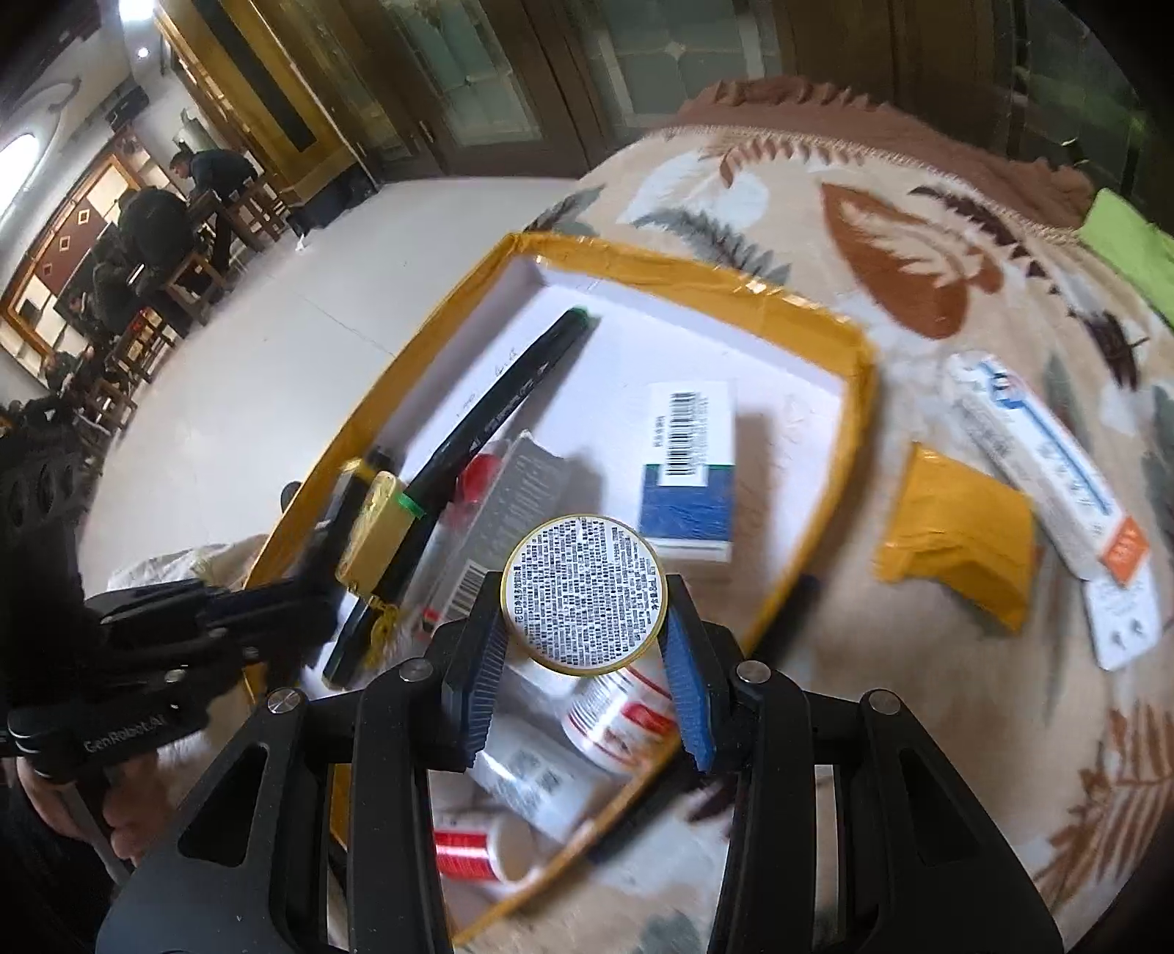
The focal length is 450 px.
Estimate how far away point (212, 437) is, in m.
1.388
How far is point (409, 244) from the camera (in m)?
1.371
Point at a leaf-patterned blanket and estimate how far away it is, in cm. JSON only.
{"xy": [918, 243], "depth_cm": 18.0}
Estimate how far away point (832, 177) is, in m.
0.249
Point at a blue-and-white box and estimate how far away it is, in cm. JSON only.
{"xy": [687, 478], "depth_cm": 16.3}
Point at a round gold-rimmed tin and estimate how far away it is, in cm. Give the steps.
Location: (585, 593)
Endpoints: (561, 516), (605, 673)
Apparent span = sqrt((605 - 561)^2 + (673 - 516)^2) = 163 px
Actual span: about 4.1 cm
Depth = focal length * actual span / apparent span = 450 * 4.1 / 163 = 11.3 cm
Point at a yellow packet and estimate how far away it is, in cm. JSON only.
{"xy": [962, 544], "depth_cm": 12.1}
